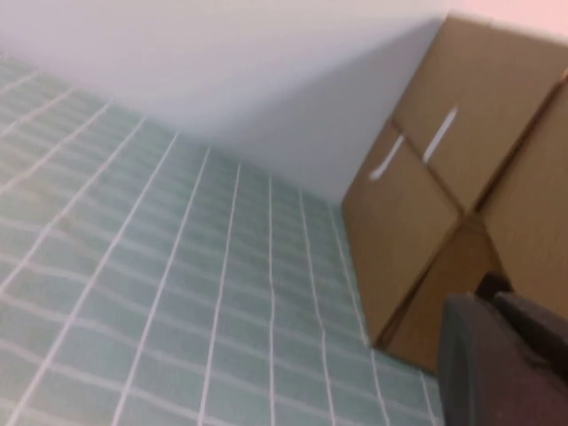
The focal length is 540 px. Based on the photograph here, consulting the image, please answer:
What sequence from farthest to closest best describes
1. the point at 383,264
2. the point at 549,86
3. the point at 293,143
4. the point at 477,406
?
the point at 293,143 → the point at 383,264 → the point at 549,86 → the point at 477,406

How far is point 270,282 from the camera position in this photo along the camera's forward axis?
0.515 m

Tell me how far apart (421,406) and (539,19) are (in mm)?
524

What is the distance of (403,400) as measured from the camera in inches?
17.40

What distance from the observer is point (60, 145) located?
58.1cm

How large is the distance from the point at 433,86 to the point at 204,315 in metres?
0.394

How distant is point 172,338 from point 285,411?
0.093 m

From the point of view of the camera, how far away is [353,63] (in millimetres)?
731

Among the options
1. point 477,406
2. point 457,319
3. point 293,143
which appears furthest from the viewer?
point 293,143

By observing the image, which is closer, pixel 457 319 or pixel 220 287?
pixel 457 319

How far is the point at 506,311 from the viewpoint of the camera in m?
0.106

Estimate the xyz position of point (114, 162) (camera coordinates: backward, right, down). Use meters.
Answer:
(-0.601, -0.189, -0.061)

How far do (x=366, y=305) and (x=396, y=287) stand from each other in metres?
0.058

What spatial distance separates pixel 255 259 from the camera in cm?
54.3

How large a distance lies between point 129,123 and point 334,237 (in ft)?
1.026

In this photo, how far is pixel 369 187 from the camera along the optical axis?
70.5 cm

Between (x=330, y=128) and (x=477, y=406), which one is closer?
(x=477, y=406)

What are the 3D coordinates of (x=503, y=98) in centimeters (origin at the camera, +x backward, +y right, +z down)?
(-46.0, 18.4, -10.1)

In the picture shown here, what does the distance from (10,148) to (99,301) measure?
233 mm

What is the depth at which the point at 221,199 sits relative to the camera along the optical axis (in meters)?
0.641

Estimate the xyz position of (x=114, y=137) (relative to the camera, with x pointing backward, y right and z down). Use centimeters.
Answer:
(-66.5, -20.9, -9.9)

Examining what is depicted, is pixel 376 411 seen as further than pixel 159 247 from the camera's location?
No

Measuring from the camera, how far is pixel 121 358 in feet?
1.137
